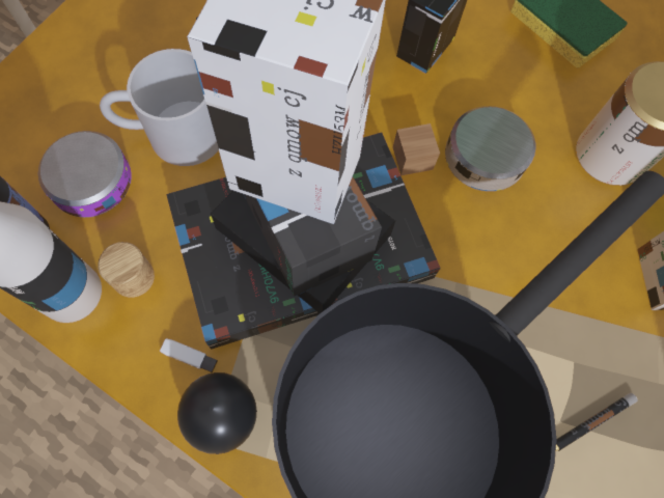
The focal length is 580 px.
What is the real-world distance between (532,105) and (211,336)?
16.78 inches

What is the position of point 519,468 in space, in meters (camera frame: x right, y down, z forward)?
(0.145, 0.170, 0.459)

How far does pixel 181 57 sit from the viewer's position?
0.564 m

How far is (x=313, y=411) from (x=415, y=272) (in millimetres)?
157

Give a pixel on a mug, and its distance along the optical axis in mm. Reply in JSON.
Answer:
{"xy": [167, 97], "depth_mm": 615}

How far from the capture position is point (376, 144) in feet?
1.935

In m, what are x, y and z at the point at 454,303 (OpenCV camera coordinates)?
(0.096, 0.043, 0.460)

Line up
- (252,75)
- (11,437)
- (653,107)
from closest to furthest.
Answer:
(252,75) → (653,107) → (11,437)

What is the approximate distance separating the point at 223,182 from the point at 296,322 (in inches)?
6.09

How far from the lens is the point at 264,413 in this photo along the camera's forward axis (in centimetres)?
52.2

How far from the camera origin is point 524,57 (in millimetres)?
673

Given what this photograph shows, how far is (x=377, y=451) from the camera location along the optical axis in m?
0.511

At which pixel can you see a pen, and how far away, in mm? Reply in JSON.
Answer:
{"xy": [595, 421], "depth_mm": 523}

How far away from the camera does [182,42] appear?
2.184 feet

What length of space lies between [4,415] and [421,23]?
1.022 m

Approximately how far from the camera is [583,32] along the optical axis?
0.656m

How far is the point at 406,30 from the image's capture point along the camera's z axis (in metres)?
0.624

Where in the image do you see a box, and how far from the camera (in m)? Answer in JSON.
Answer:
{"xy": [288, 94], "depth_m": 0.302}

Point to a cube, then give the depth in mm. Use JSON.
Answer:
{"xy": [415, 149], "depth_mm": 585}

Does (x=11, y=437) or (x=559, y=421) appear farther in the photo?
(x=11, y=437)

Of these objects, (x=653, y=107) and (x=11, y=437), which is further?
(x=11, y=437)
